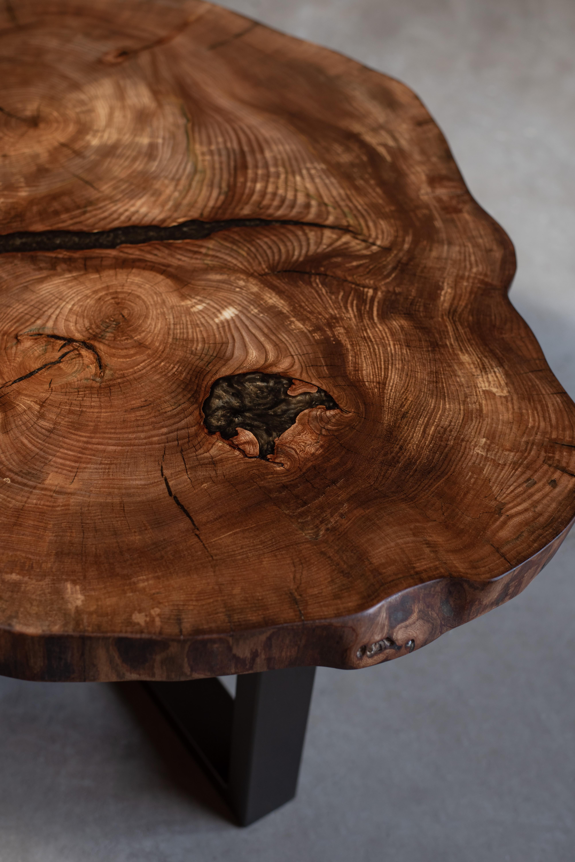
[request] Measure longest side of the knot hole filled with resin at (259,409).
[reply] 11.5 centimetres
